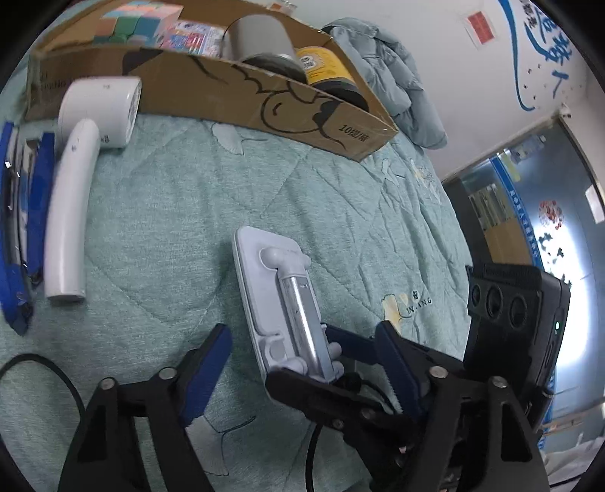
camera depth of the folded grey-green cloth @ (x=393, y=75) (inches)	17.7
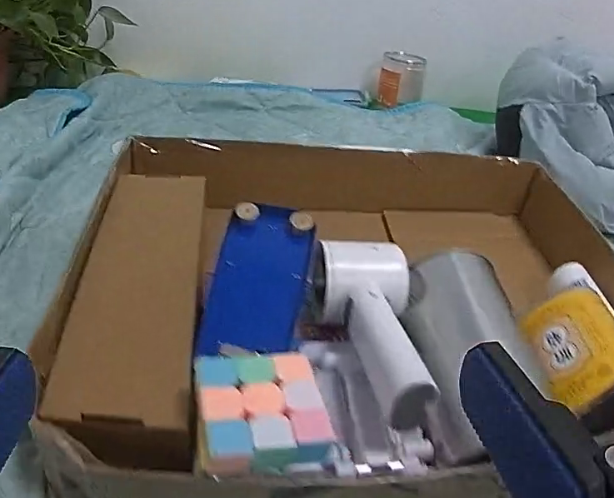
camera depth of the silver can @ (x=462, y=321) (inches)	12.0
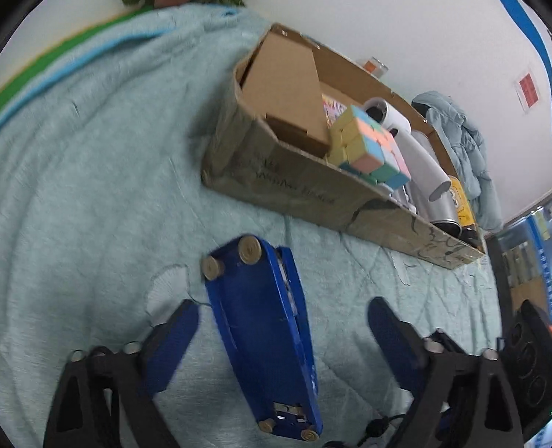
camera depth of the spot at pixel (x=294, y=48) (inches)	9.2
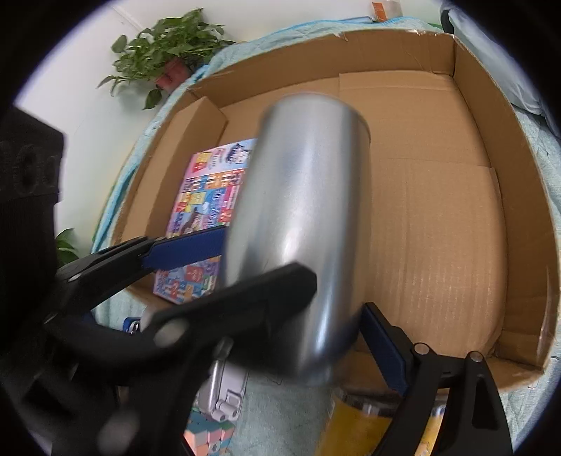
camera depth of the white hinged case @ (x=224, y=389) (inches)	6.8
